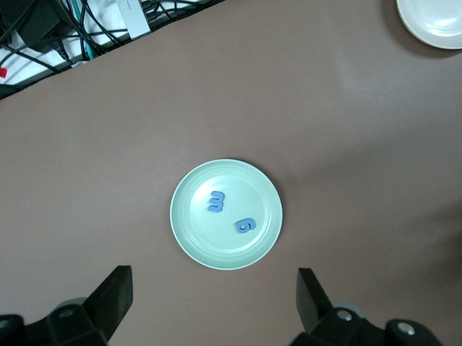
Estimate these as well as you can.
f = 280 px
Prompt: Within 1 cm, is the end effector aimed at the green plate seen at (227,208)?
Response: No

